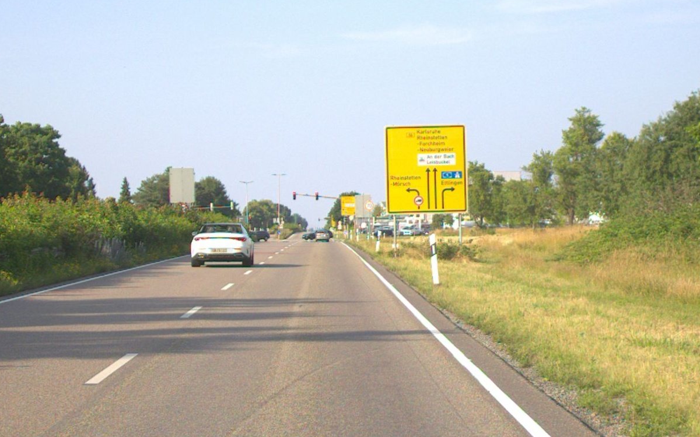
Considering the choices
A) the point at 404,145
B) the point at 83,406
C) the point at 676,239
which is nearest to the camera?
the point at 83,406

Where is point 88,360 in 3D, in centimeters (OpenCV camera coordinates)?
(-272, 147, 2075)

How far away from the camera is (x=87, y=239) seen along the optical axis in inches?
2117

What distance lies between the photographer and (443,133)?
73873mm

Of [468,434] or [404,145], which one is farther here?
[404,145]

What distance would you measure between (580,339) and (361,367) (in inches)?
205

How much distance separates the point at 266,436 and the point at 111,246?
44.7 m

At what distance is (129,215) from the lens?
209 feet

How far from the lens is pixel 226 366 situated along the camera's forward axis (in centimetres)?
2002

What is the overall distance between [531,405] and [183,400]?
2867 mm

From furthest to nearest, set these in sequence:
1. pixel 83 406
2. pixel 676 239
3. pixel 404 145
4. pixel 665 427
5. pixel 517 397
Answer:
pixel 404 145 → pixel 676 239 → pixel 517 397 → pixel 83 406 → pixel 665 427

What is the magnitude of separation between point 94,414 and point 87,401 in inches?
43.6

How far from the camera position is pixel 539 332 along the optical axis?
26279 mm

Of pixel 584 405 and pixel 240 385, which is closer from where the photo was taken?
pixel 584 405

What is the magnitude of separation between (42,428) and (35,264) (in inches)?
1199

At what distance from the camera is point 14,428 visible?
46.3 feet

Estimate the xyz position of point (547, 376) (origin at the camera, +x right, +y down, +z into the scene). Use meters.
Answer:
(1.94, 1.55, 19.62)

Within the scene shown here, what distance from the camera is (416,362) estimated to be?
20821 millimetres

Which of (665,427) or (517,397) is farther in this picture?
(517,397)

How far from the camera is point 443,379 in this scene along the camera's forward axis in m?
18.8

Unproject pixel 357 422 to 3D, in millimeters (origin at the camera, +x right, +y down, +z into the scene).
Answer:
(56, 1483, 14592)

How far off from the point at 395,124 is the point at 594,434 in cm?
5999

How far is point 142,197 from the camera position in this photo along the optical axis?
2846 inches
